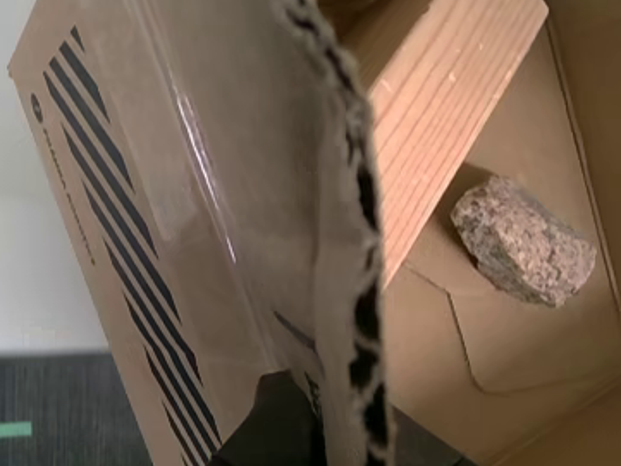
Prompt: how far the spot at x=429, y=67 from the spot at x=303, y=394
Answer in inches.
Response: about 5.9 inches

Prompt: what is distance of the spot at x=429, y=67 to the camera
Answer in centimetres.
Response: about 21.8 centimetres

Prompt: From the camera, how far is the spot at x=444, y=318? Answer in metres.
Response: about 0.308 metres

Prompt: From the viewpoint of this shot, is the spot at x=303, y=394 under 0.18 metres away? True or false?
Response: true

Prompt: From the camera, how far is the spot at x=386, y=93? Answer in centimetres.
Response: about 20.7 centimetres

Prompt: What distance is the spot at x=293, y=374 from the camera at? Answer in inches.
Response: about 3.9 inches

